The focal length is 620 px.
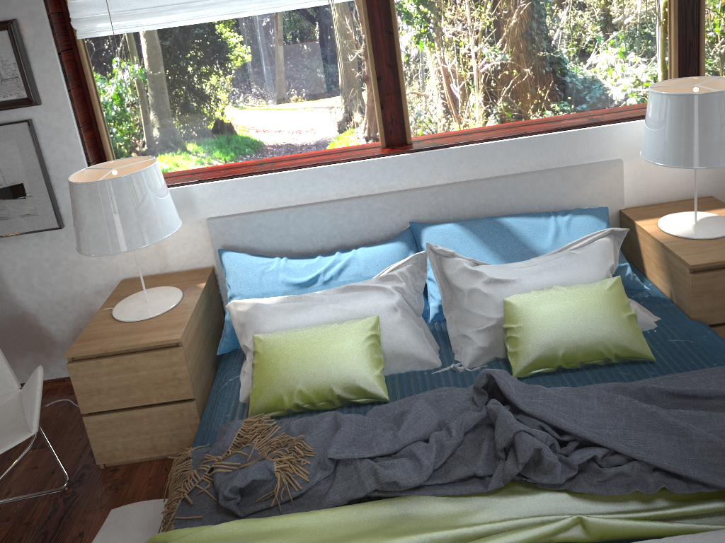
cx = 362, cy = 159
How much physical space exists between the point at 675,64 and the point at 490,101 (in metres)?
0.84

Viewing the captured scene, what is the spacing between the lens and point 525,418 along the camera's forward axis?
1.66m

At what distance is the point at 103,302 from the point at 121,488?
2.88 feet

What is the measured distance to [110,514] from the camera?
2.13 meters

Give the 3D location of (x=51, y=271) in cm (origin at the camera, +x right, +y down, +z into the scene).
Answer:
(-143, 51, 283)

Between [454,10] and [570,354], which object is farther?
[454,10]

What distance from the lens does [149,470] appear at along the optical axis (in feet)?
7.68

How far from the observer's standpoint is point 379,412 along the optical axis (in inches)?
74.9

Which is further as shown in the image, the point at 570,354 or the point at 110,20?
the point at 110,20

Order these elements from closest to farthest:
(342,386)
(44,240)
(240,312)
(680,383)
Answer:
(680,383) → (342,386) → (240,312) → (44,240)

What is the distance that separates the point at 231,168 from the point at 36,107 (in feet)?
2.81

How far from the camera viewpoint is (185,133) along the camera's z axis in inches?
111

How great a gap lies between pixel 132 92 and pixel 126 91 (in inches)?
4.2

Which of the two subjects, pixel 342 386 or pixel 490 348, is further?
pixel 490 348

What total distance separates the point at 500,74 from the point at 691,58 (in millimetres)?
869

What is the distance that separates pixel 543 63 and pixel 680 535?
75.0 inches

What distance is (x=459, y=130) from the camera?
113 inches

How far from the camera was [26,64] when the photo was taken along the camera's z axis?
8.37 ft

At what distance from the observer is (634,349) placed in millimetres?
2039

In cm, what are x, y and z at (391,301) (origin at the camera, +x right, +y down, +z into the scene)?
(11, 53, 230)

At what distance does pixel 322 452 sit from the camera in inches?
69.1

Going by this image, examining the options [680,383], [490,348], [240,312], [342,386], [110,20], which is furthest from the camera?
[110,20]

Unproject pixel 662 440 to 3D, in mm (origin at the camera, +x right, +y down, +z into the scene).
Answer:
(750, 705, 1546)
